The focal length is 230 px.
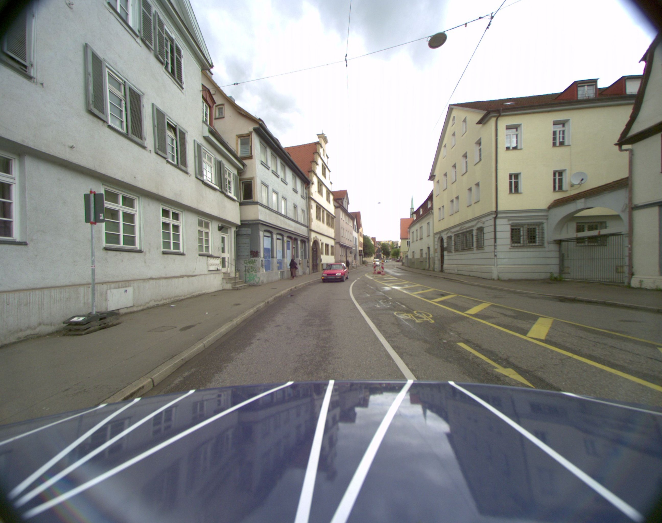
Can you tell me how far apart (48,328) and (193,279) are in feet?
15.8

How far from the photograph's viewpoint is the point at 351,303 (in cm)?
922

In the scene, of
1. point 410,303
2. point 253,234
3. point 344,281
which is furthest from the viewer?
point 344,281

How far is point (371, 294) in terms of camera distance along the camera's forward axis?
11447mm

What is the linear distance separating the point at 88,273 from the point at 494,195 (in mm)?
19393

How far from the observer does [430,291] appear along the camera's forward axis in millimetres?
12298

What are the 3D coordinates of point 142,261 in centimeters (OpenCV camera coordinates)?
(-576, -7, 706)

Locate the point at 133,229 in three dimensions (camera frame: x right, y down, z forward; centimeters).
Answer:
(-589, -102, 687)

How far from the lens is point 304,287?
15385 millimetres

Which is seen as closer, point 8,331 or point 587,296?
point 8,331

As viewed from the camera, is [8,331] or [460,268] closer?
[8,331]

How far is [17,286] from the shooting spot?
14.0ft

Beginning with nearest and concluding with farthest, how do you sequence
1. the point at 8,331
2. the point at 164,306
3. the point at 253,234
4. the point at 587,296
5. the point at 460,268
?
the point at 8,331
the point at 164,306
the point at 587,296
the point at 253,234
the point at 460,268

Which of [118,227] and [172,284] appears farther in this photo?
[172,284]

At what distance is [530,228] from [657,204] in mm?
5763

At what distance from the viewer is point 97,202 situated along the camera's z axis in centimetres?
491

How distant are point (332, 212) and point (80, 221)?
28.8 m

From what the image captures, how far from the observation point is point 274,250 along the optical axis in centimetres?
1603

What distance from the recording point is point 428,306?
8.25 metres

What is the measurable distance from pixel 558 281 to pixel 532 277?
4.07 feet

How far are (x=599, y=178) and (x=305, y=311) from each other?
1960 cm

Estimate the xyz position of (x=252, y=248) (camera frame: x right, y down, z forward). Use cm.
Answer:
(-480, -92, 1401)

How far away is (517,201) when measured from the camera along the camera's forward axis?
49.0ft
